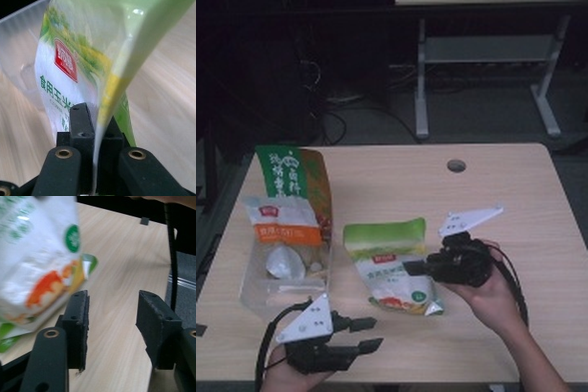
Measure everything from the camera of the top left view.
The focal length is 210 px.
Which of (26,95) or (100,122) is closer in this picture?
(100,122)

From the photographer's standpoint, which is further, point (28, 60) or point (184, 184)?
point (28, 60)

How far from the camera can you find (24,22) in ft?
1.10

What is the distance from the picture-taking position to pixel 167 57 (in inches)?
13.18

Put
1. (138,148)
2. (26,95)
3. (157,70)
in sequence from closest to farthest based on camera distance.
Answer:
(138,148)
(26,95)
(157,70)

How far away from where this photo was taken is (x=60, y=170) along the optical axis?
61mm

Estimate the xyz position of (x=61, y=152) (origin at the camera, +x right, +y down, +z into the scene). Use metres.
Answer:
(-0.013, 0.019, 0.071)

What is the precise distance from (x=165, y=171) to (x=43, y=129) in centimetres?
23.9

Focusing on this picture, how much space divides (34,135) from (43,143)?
2.2 centimetres

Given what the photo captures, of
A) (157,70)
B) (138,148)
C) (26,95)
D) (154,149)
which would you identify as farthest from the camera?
(157,70)

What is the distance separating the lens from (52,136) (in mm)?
271

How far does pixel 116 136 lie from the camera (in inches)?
3.09

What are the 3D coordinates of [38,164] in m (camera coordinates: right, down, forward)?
(-0.074, 0.082, 0.248)

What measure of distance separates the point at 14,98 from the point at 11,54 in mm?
79

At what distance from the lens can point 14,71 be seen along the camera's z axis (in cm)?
35.2

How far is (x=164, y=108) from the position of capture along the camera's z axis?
0.28 m

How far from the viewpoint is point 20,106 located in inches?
12.47

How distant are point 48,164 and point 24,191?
0.034 feet

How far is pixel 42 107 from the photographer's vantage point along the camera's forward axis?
297 millimetres

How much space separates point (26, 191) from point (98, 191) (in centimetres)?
3.3

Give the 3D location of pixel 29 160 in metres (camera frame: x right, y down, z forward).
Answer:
(-0.088, 0.079, 0.253)

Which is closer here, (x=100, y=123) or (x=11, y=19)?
(x=100, y=123)

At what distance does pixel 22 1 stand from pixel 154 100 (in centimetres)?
87.1
